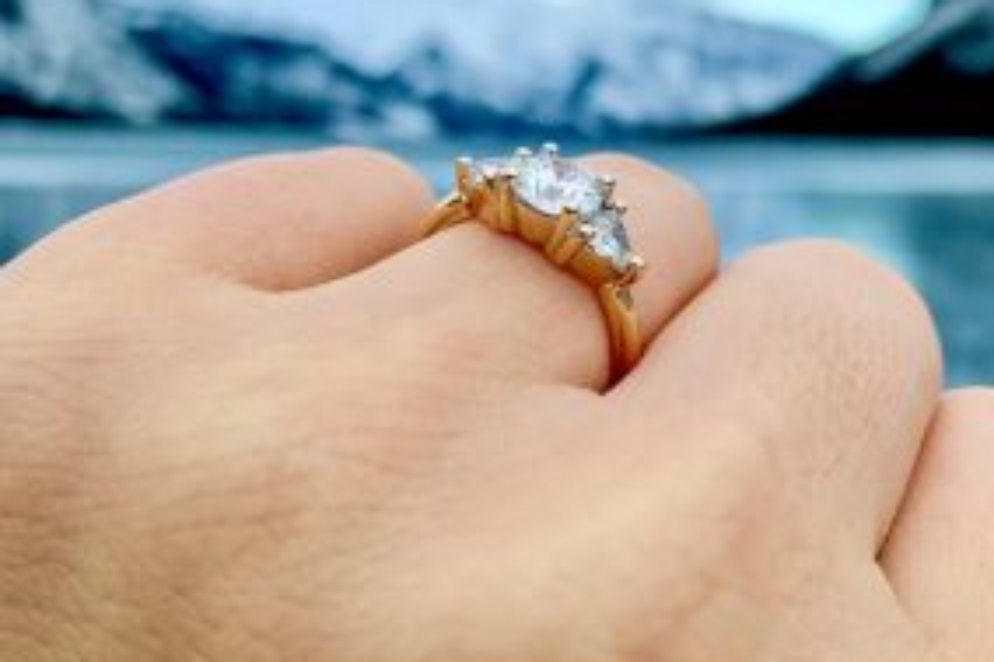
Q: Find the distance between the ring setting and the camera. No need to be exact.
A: 17 cm.
